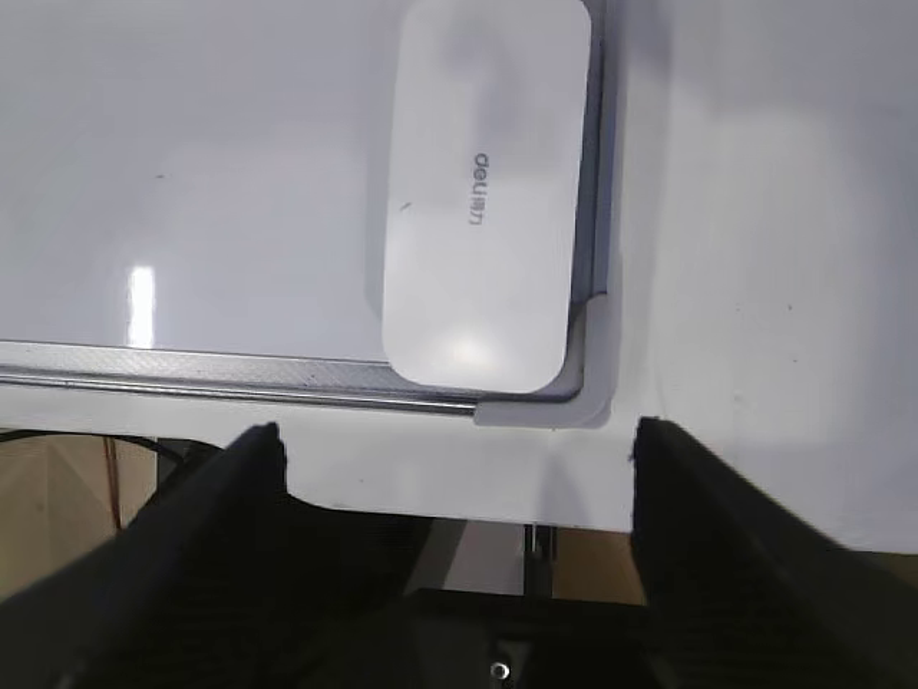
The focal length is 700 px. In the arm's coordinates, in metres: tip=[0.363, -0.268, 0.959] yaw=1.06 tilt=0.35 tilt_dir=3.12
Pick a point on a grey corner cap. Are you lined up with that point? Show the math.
Grey corner cap: pixel (574, 406)
Spot straight below the gripper: (505, 358)
Gap right in the picture ≈ 0.022 m
Gap up in the picture ≈ -0.020 m
Picture right, in the arm's axes = (cos(yaw), sin(yaw)) = (cos(1.06), sin(1.06)) = (0.489, 0.872)
Picture up, in the arm's axes = (-sin(yaw), cos(yaw)) = (-0.872, 0.489)
Move = gap right · picture right + gap up · picture up = 0.022 · (0.489, 0.872) + (-0.020) · (-0.872, 0.489) = (0.028, 0.009) m
New position = tip + move = (0.363, -0.268) + (0.028, 0.009) = (0.391, -0.259) m
Length of the move = √(0.028² + 0.009²) = 0.029 m
Lined up (within 0.02 m)? 0.029 ≥ 0.02, so no
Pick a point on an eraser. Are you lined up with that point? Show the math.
Eraser: pixel (486, 194)
Spot straight below the gripper: (505, 358)
Gap right in the picture ≈ -0.007 m
Gap up in the picture ≈ 0.053 m
Picture right, in the arm's axes = (cos(yaw), sin(yaw)) = (cos(1.06), sin(1.06)) = (0.489, 0.872)
Picture up, in the arm's axes = (-sin(yaw), cos(yaw)) = (-0.872, 0.489)
Move = gap right · picture right + gap up · picture up = -0.007 · (0.489, 0.872) + 0.053 · (-0.872, 0.489) = (-0.050, 0.020) m
New position = tip + move = (0.363, -0.268) + (-0.050, 0.020) = (0.313, -0.248) m
Length of the move = √((-0.050)² + 0.020²) = 0.054 m
Lined up (within 0.02 m)? 0.054 ≥ 0.02, so no
